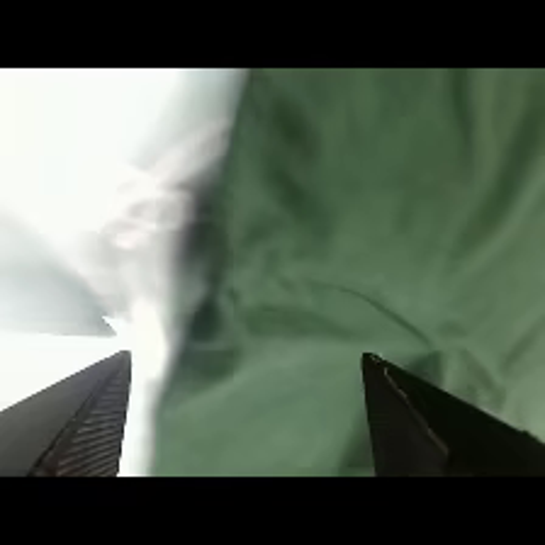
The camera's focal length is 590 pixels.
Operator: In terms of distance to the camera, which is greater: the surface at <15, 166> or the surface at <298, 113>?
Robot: The surface at <298, 113>
